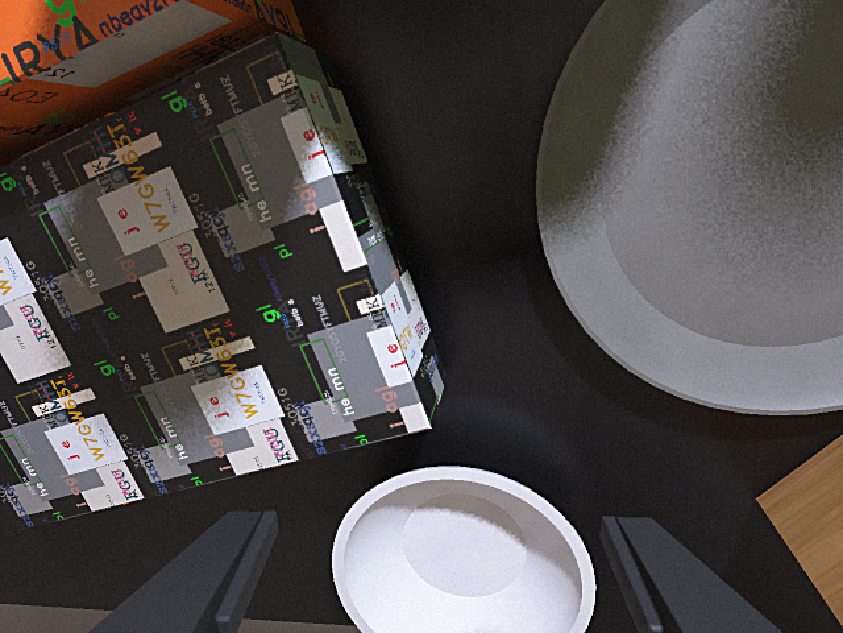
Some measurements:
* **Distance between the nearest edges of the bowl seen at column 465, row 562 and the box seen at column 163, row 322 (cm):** 2.0
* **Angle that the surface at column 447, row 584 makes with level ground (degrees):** 1
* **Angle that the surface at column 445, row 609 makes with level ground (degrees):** 36
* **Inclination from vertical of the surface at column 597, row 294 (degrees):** 65
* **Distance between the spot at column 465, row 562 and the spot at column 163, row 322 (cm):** 13.9
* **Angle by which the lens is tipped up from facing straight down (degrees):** 20
